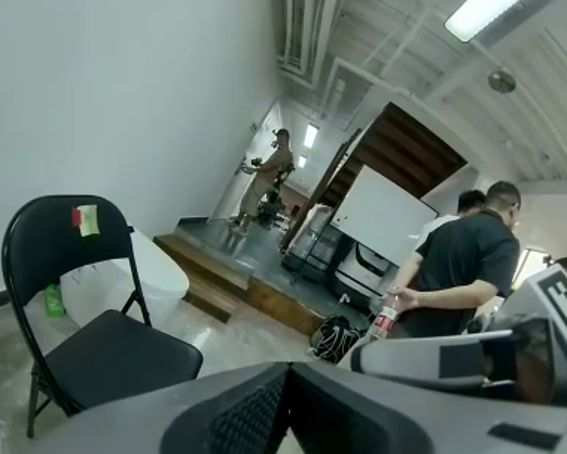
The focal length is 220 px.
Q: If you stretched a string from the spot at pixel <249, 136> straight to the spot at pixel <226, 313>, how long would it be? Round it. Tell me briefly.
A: My estimate is 235 centimetres.
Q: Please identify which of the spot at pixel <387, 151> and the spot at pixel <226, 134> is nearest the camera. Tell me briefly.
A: The nearer one is the spot at pixel <226, 134>.
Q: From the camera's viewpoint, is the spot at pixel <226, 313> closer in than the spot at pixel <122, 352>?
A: No.
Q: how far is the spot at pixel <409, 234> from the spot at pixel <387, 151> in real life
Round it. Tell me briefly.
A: The distance is about 124 centimetres.
